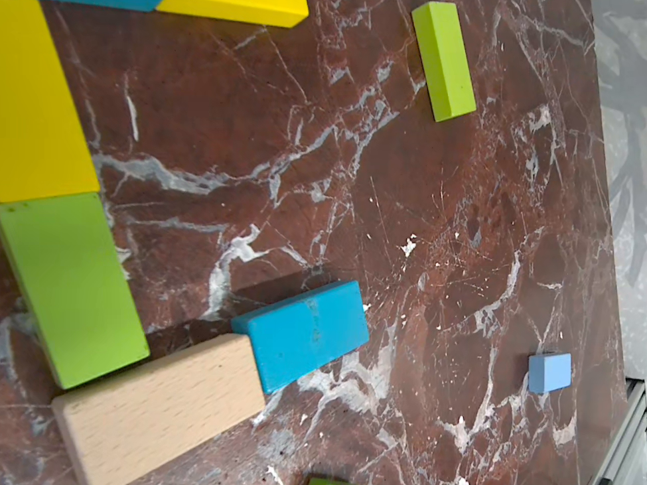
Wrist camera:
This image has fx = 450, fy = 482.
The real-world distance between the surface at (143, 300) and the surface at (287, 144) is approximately 0.088 metres.
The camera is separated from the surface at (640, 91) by 0.544 metres.
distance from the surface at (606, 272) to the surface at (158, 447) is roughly 0.531 metres
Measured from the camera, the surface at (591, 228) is 0.473 metres away.
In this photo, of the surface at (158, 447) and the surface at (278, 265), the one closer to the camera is the surface at (158, 447).
